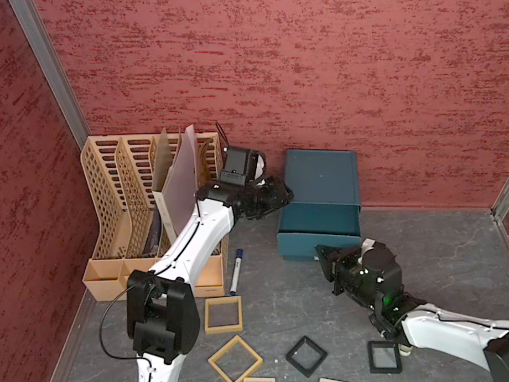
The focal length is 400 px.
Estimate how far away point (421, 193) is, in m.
1.23
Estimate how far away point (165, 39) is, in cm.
87.5
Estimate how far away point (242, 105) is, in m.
1.00
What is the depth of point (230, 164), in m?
0.76
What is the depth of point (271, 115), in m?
1.02
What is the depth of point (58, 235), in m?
0.97
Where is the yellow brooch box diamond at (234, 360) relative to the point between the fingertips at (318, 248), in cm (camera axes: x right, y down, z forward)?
-19.1, 26.0, 4.2
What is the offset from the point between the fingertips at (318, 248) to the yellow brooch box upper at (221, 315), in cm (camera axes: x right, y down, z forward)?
-23.5, 16.9, 11.8
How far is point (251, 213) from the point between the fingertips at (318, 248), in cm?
16.8
